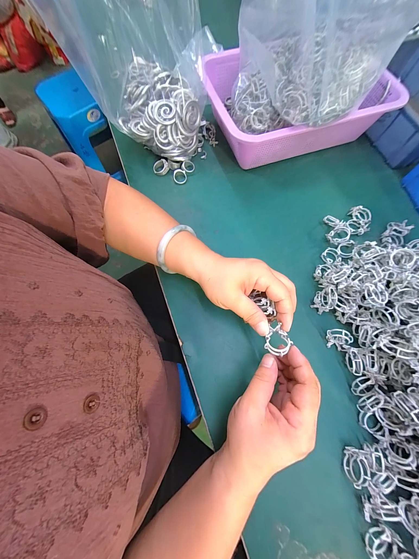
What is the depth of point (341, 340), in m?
0.240
